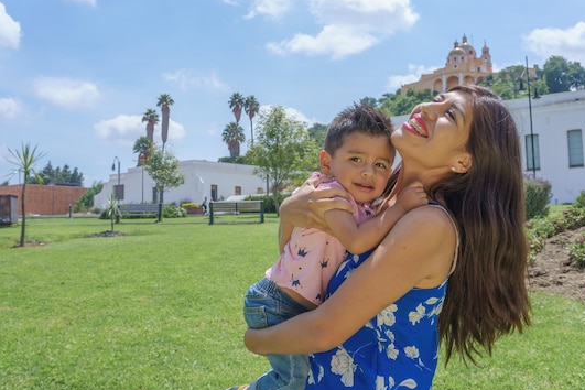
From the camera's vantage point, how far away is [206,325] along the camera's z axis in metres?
5.57

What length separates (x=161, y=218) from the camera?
94.3ft

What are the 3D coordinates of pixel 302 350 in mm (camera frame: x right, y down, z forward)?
(32, 497, 1502)

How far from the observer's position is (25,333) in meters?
5.42

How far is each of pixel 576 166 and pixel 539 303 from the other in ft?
112

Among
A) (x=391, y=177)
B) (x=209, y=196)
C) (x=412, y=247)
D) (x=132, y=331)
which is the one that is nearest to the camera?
(x=412, y=247)

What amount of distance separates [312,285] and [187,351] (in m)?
3.41

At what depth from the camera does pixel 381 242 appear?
4.73ft

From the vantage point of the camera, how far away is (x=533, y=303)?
6.01 meters

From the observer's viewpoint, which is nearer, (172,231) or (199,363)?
(199,363)

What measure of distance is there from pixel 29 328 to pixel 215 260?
4.61 meters

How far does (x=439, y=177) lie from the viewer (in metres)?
1.71

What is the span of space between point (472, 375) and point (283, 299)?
2.93 m

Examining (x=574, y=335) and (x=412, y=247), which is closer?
(x=412, y=247)

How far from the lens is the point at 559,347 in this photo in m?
4.46

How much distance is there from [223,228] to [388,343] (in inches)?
689

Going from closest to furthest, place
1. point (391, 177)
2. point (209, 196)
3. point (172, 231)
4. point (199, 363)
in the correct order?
point (391, 177) < point (199, 363) < point (172, 231) < point (209, 196)

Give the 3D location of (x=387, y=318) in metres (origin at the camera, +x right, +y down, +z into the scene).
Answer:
(0.30, 0.39, 1.48)

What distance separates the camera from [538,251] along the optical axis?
27.4ft

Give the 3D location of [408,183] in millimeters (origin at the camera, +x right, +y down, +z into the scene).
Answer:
(439, -44, 1769)

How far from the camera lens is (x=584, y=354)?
167 inches

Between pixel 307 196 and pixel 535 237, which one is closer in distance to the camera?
pixel 307 196

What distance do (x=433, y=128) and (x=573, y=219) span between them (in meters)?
9.55
